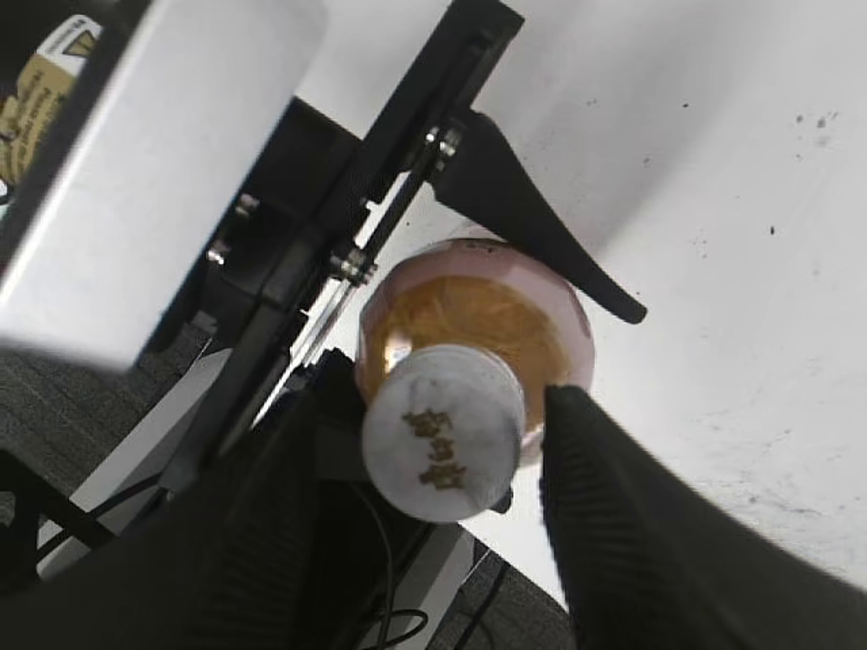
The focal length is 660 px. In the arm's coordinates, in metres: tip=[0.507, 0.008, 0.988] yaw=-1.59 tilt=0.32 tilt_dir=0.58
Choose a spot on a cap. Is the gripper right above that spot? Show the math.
Cap: pixel (440, 431)
Spot straight below the gripper: (430, 438)
Gap right in the image ≈ 0.003 m
Gap up in the image ≈ 0.002 m
Image right, in the arm's axes = (cos(yaw), sin(yaw)) = (cos(-1.59), sin(-1.59)) = (-0.019, -1.000)
Image up, in the arm's axes = (-sin(yaw), cos(yaw)) = (1.000, -0.019)
Move = gap right × image right + gap up × image up = 0.003 × (-0.019, -1.000) + 0.002 × (1.000, -0.019) = (0.002, -0.003) m
Target = tip + move = (0.507, 0.008) + (0.002, -0.003) = (0.509, 0.005) m
Distance to move = √(0.002² + (-0.003)²) = 0.004 m
Lined up (within 0.02 m)? 0.004 < 0.02, so yes
